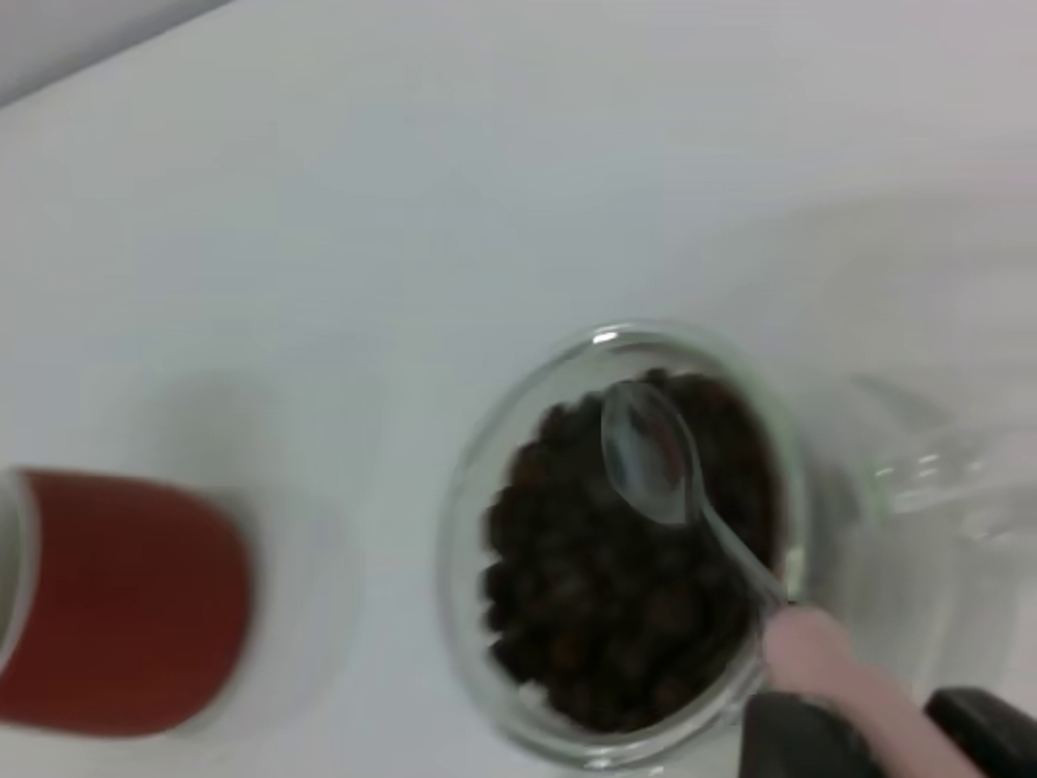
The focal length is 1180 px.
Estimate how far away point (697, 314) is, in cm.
32.3
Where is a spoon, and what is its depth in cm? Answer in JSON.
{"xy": [654, 473], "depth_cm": 24.2}
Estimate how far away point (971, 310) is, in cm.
27.1
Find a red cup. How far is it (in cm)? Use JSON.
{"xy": [88, 600], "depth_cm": 37.5}
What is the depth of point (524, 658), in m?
0.251
